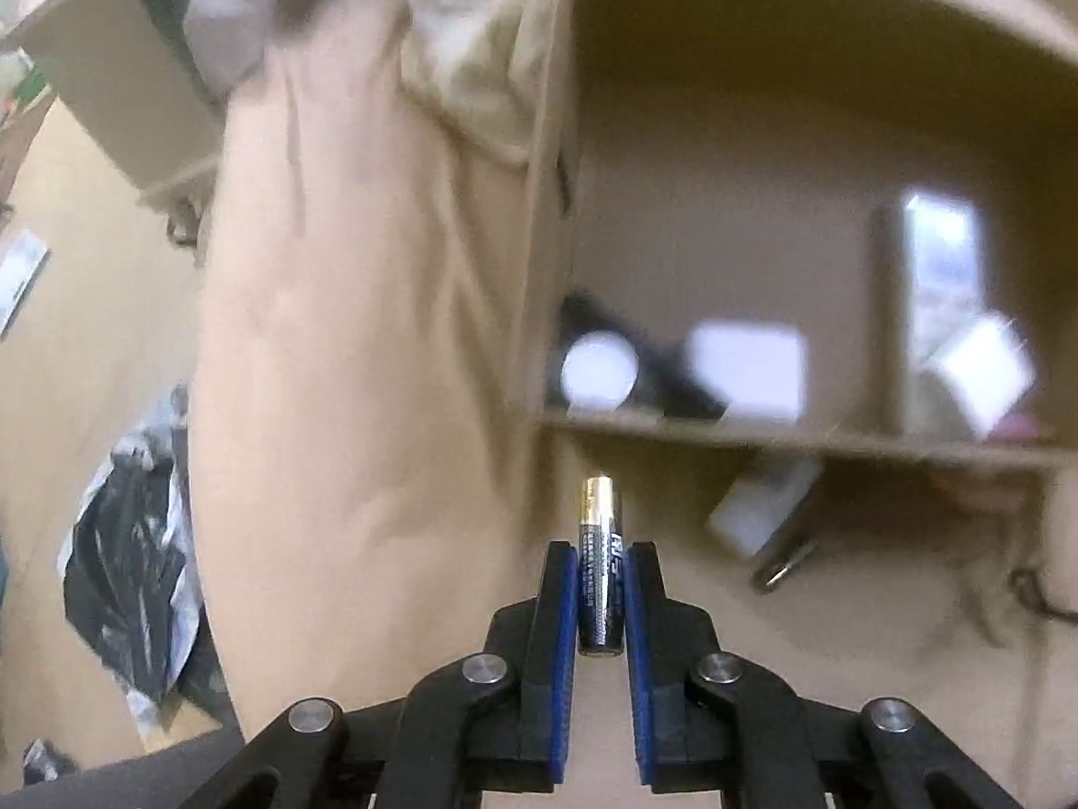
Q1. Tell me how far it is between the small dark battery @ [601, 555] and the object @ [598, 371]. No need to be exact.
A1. 10 centimetres

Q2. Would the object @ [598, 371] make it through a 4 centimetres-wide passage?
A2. Yes

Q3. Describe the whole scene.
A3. A black gripper with blue pads holds a black and gold battery above a tan cloth. Behind it is an open cardboard box with several white objects and something dark inside, and more small items lie just in front of the box. To the left, a crumpled black plastic bag rests on a tan surface.

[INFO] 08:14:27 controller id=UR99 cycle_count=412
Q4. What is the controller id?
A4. UR99

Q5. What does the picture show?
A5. A gripper is holding a battery near an open box of blurry white items on tan fabric.

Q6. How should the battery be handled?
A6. Grip it gently around its sides and avoid crushing it or bridging its two ends with metal.

